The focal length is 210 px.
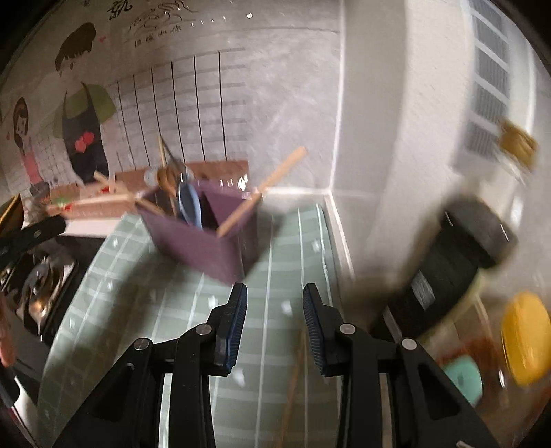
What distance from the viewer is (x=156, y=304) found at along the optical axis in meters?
0.26

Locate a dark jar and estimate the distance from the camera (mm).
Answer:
(448, 265), 110 mm

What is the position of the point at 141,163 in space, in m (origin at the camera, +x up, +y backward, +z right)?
(0.141, -0.348, -0.268)

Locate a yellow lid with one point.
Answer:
[523, 338]

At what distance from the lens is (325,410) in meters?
0.16

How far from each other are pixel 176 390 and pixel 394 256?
0.23 metres

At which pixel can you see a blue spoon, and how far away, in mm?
(190,205), 273 mm

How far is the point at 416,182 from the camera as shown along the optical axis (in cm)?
14.8

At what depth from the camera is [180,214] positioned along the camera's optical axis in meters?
0.27

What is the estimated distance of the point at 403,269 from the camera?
0.22 metres

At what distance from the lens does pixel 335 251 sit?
28.0 cm

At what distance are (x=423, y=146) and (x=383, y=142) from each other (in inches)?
1.49

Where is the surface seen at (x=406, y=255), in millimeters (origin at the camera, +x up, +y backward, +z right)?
(-24, -205, 148)

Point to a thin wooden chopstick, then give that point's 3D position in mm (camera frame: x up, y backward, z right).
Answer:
[293, 379], at (-161, -194, 21)

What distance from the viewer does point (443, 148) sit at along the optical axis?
12.3cm

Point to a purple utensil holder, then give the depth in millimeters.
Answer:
(203, 241), 241 millimeters

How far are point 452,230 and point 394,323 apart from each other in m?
0.12

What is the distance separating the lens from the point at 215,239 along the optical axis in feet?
0.75

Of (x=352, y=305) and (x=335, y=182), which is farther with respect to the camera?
(x=335, y=182)

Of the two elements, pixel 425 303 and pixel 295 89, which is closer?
pixel 425 303

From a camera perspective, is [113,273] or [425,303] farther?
[113,273]

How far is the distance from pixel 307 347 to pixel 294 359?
2.1cm
